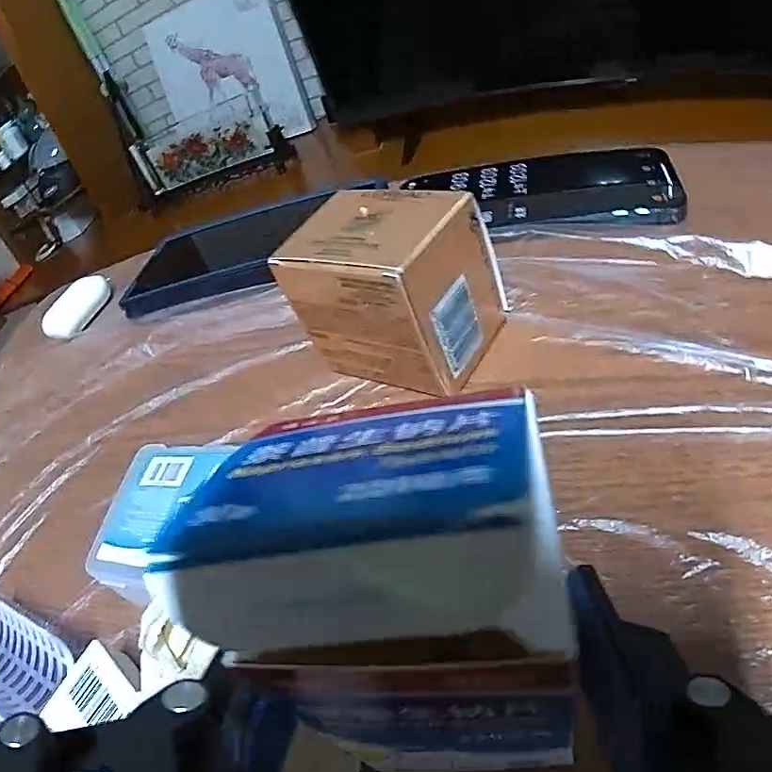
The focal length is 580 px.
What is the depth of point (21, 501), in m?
0.23
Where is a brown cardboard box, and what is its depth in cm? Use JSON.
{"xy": [395, 287], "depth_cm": 15.7}
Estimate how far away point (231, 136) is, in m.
1.17
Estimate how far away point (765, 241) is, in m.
0.20
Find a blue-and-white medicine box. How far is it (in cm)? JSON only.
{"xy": [379, 526], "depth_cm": 7.0}
